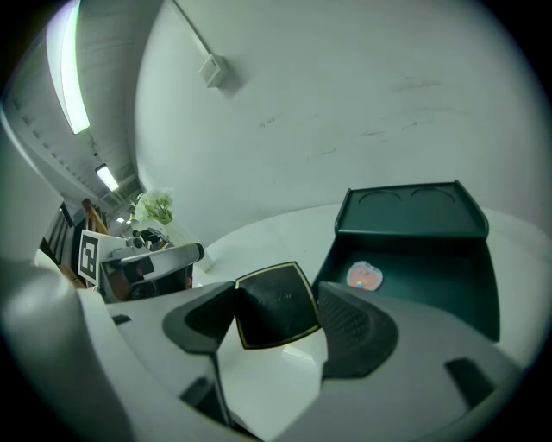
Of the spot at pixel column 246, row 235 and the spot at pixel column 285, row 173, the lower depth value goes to the spot at pixel column 285, row 173.
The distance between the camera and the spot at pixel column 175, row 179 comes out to 90.4 cm.
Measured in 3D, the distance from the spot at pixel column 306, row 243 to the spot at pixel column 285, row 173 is 24.6 cm.
